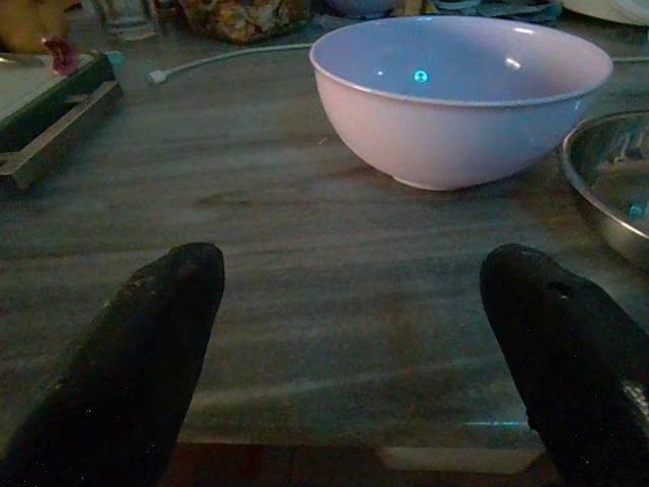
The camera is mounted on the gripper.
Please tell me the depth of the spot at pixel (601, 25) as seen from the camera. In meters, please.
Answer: ~0.445 m
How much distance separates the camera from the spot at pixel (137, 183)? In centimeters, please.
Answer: ~22.6 cm
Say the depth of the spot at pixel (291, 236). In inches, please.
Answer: ~7.4 in
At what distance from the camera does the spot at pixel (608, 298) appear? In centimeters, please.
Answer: ~7.1 cm
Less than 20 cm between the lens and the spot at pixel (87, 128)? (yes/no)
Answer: No
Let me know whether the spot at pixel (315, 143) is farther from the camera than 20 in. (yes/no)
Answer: No
